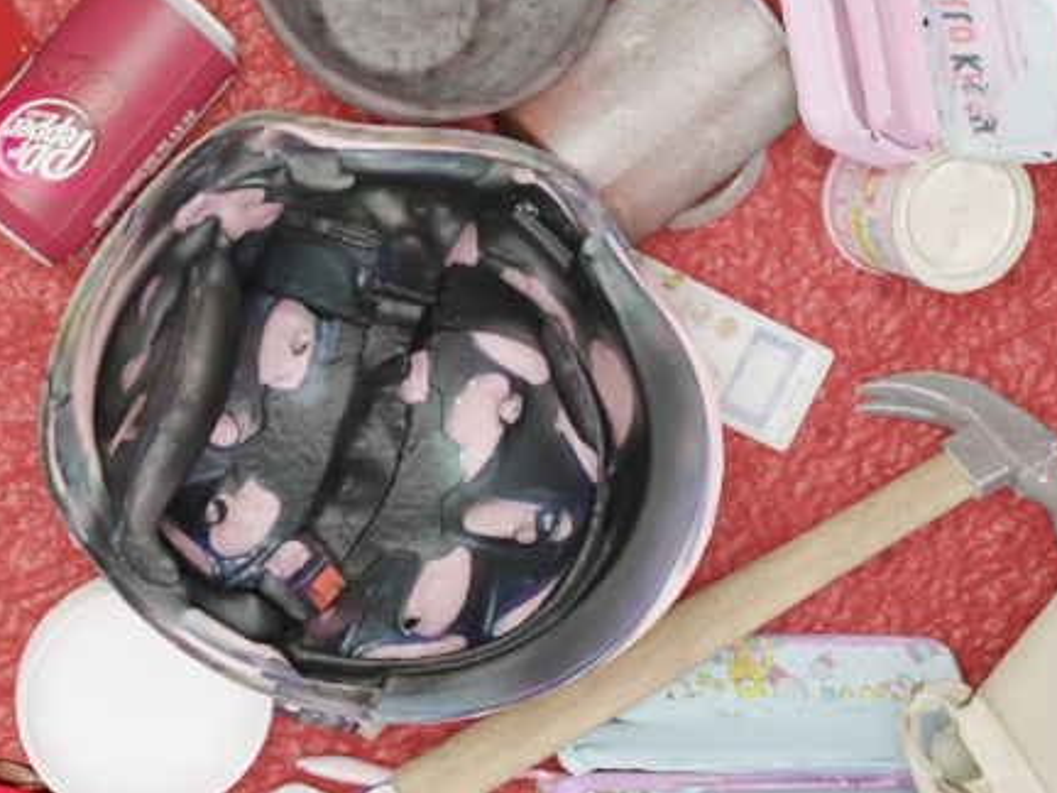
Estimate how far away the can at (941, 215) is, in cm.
96.9
